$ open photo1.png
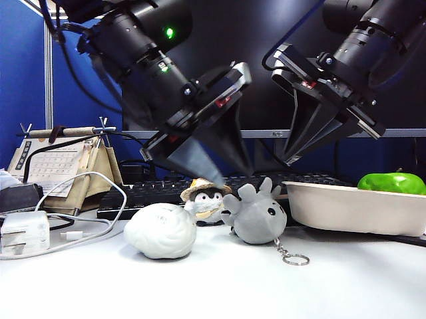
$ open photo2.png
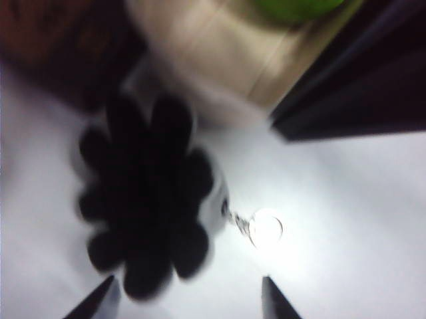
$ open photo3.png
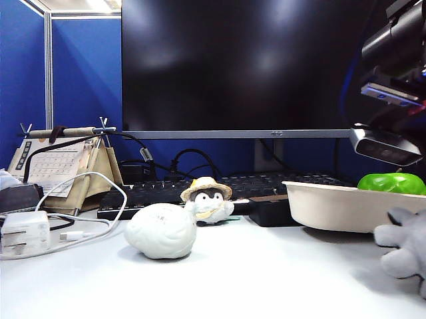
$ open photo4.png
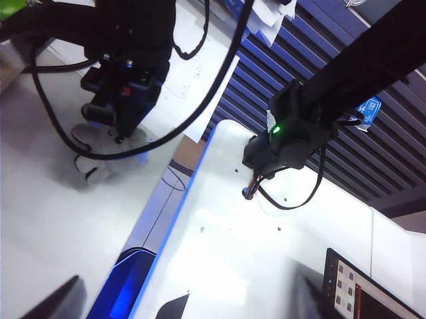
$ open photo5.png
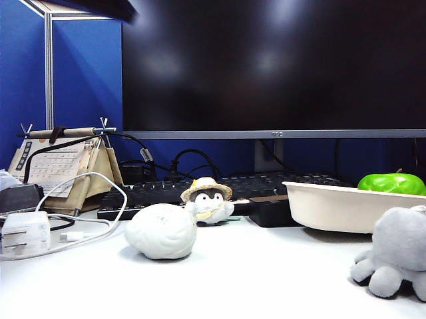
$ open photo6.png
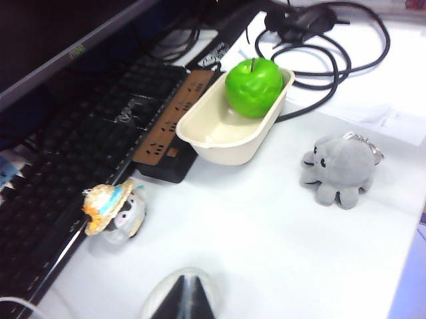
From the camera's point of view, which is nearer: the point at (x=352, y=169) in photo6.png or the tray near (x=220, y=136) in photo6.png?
The point at (x=352, y=169) in photo6.png
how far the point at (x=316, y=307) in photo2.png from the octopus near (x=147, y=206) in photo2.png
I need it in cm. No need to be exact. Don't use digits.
Thirteen centimetres
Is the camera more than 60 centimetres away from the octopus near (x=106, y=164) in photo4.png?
No
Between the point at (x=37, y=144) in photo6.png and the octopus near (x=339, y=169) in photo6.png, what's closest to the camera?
The octopus near (x=339, y=169) in photo6.png
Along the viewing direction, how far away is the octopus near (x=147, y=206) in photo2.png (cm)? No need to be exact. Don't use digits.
Thirteen centimetres
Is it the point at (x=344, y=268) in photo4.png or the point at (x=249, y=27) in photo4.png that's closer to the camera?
The point at (x=344, y=268) in photo4.png
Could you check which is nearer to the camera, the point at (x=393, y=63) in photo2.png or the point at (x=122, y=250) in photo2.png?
The point at (x=393, y=63) in photo2.png
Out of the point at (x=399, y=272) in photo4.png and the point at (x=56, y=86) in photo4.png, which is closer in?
The point at (x=56, y=86) in photo4.png
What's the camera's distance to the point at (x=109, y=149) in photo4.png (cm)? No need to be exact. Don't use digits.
Thirty-one centimetres
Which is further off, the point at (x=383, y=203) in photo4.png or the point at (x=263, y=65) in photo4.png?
The point at (x=383, y=203) in photo4.png
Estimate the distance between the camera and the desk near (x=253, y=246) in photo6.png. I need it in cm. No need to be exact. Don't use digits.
Thirty-two centimetres
